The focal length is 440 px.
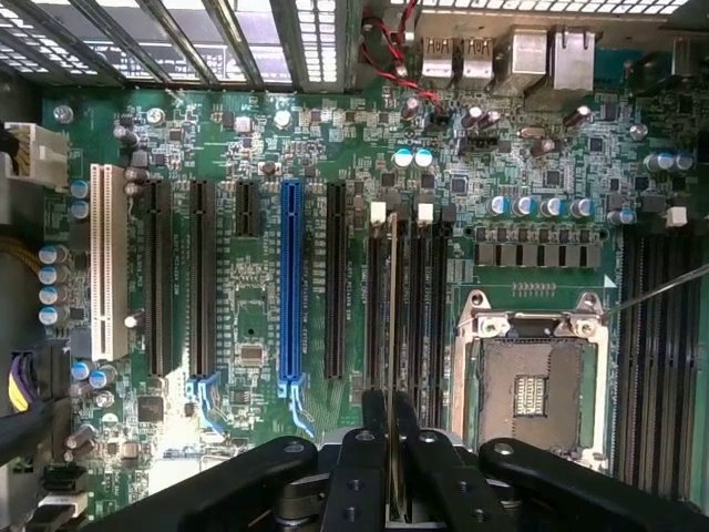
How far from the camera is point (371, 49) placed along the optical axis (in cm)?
18.5

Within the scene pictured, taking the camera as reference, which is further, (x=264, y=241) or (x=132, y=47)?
(x=264, y=241)

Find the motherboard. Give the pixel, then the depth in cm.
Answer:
(266, 366), 20.8 cm

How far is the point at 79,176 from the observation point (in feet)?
0.654

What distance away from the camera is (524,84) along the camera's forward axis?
19.0 cm

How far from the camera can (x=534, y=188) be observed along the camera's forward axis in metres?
0.208

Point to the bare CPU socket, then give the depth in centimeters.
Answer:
(532, 384), 21.1 centimeters

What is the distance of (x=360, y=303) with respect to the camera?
20.7 cm

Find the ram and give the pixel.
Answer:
(392,331)

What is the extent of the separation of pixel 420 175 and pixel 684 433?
182 millimetres

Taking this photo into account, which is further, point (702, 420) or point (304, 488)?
point (702, 420)

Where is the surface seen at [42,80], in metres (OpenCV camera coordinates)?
(-0.138, -0.084, 0.191)

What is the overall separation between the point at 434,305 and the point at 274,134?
110 millimetres

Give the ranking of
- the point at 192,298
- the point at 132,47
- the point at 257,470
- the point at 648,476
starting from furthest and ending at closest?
the point at 648,476 > the point at 192,298 > the point at 132,47 > the point at 257,470

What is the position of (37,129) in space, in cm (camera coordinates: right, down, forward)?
(-13.0, -5.8, 17.7)

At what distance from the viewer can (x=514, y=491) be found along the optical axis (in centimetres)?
9.4

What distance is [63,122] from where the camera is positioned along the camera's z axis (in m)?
0.197

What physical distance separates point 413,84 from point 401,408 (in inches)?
5.19

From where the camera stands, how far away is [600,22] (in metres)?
0.173
